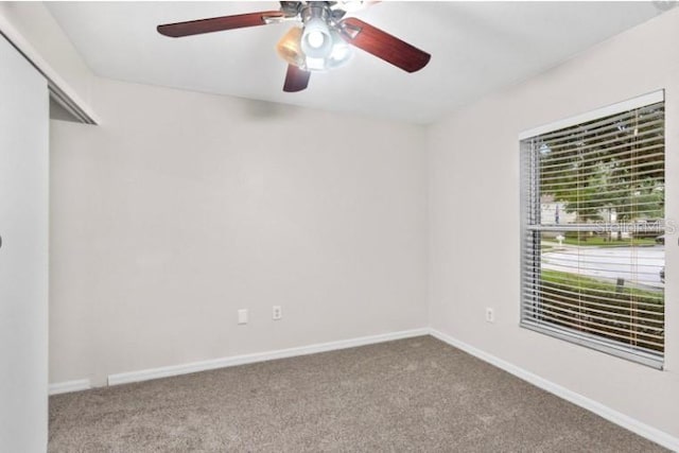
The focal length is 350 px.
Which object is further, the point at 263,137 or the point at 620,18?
the point at 263,137

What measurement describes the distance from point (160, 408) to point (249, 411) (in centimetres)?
58

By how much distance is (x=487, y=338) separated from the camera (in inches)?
118

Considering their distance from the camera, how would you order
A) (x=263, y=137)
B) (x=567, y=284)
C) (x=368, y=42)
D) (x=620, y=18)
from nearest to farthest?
1. (x=368, y=42)
2. (x=620, y=18)
3. (x=567, y=284)
4. (x=263, y=137)

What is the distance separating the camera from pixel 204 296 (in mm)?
2828

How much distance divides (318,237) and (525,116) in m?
1.96

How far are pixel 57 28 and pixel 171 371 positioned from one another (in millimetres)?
2381

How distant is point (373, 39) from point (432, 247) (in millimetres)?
2534

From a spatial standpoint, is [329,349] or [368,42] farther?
[329,349]

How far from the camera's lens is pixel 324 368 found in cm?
283

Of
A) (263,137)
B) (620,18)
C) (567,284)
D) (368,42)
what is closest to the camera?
(368,42)

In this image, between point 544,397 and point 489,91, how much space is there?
7.66 ft

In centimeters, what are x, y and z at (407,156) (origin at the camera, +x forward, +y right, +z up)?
(364, 72, 74)

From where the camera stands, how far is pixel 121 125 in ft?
8.48

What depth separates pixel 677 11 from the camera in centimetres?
178

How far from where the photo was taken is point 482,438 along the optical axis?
6.29 feet

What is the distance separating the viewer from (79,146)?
247 centimetres

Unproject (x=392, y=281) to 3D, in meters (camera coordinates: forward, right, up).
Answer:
(3.57, 0.54, -0.57)

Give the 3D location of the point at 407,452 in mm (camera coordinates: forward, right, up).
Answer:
(1812, 358, -1182)

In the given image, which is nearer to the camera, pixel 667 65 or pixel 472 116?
pixel 667 65

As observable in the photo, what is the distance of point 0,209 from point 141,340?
160 centimetres

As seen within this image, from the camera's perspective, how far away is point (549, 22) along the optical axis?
1899 millimetres

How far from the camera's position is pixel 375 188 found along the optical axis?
3.48m
